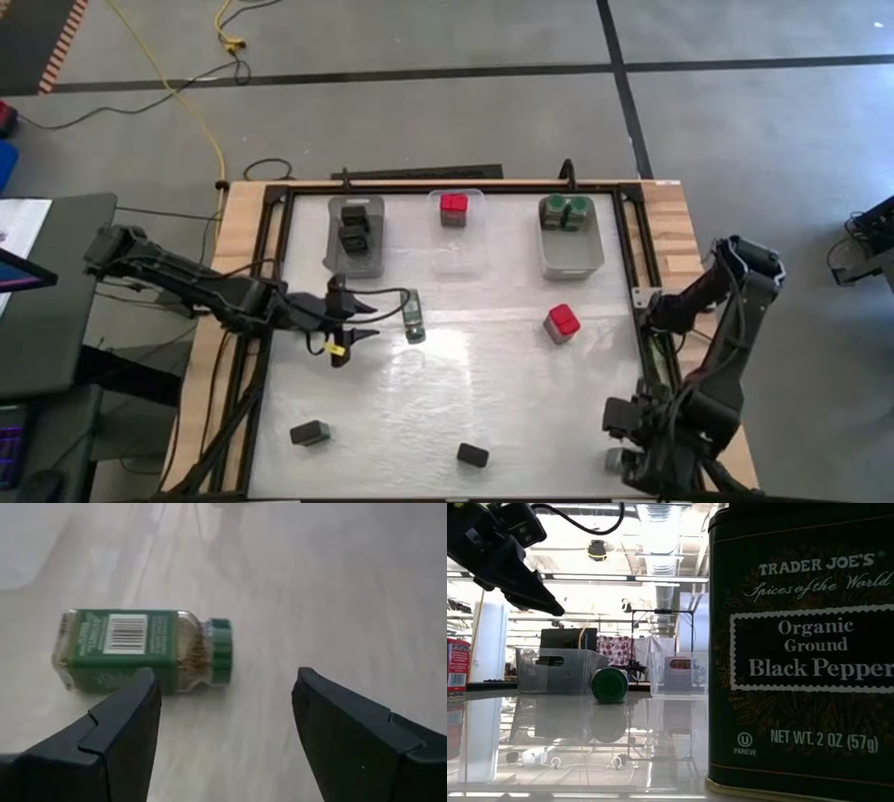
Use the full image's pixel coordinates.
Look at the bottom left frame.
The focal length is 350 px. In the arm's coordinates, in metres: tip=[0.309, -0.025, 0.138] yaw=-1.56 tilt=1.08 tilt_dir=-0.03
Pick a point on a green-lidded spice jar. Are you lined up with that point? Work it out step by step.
Green-lidded spice jar: pixel (142, 649)
Going straight down, the gripper lands at: (196, 799)
Offset right in the image ≈ -0.035 m
Offset up in the image ≈ 0.068 m
Image right, in the arm's axes = (cos(yaw), sin(yaw)) = (cos(-1.56), sin(-1.56)) = (0.011, -1.000)
Image up, in the arm's axes = (-sin(yaw), cos(yaw)) = (1.000, 0.011)
Move = offset right × image right + offset up × image up = -0.035 × (0.011, -1.000) + 0.068 × (1.000, 0.011) = (0.068, 0.036) m
Goal = tip + move = (0.309, -0.025) + (0.068, 0.036) = (0.377, 0.011) m
Length of the move = √(0.068² + 0.036²) = 0.077 m
Lined up (within 0.02 m)? 0.077 ≥ 0.02, so no
